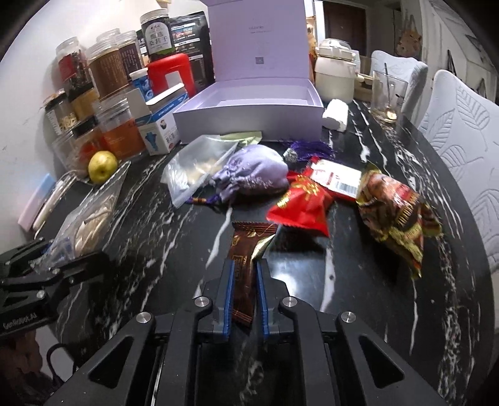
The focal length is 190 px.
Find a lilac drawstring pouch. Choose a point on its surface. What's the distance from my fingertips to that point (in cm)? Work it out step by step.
Where the fingertips would meet: pixel (247, 266), depth ~ 12.9 cm
Lilac drawstring pouch: pixel (256, 178), depth ~ 17.3 cm
Ahead = object depth - fingertip depth = 17.3 - 12.9 = 4.4 cm
Right of the fingertips ~ 0.9 cm
Down from the fingertips ~ -6.8 cm
Distance = sqrt(ahead**2 + right**2 + down**2) = sqrt(4.4**2 + 0.9**2 + (-6.8)**2) = 8.1 cm
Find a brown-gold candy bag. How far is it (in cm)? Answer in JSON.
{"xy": [396, 215], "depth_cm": 10.9}
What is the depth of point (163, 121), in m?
0.25
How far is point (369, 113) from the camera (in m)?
0.34
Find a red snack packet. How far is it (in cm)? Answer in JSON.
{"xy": [302, 206], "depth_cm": 14.2}
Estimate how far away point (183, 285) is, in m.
0.14
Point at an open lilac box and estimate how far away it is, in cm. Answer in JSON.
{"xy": [249, 116], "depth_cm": 24.0}
